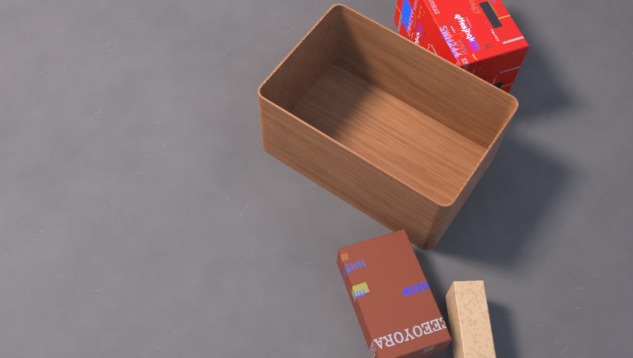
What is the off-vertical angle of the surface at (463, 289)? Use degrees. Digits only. 90
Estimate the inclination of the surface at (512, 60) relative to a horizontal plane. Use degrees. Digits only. 90
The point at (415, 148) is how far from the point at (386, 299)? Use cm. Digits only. 15.0
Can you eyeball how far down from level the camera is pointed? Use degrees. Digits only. 62
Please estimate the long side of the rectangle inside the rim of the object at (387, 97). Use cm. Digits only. 16.6
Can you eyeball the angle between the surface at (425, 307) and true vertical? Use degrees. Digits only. 90
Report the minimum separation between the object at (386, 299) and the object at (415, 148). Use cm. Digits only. 0.5
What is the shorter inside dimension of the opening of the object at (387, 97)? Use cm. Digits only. 10.9
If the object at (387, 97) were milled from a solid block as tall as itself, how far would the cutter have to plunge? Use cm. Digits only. 7.9
